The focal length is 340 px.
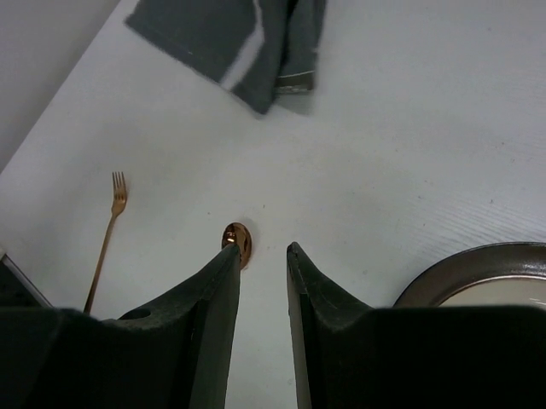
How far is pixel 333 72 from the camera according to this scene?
0.40m

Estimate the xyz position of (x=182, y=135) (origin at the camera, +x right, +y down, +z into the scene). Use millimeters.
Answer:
(-127, -98, 462)

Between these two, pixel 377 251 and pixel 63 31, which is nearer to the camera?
pixel 377 251

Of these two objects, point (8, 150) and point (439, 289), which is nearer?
point (439, 289)

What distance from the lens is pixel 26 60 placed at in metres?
0.60

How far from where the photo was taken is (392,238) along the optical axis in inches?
12.40

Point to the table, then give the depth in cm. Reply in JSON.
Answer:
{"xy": [410, 128], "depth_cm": 34.4}

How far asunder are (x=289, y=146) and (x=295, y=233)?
0.11m

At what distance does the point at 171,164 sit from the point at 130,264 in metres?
0.14

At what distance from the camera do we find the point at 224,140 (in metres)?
0.43

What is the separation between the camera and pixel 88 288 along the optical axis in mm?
443

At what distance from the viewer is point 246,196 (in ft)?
1.29

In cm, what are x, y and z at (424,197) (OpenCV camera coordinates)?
(14.1, -0.9, 31.7)

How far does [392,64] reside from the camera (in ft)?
1.23

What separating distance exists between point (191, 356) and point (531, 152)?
34.2cm

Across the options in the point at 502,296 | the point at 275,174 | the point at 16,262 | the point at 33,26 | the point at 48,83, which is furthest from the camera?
the point at 48,83

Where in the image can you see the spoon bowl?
(237, 240)

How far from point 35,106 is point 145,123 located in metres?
0.30

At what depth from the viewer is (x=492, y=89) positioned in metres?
0.33
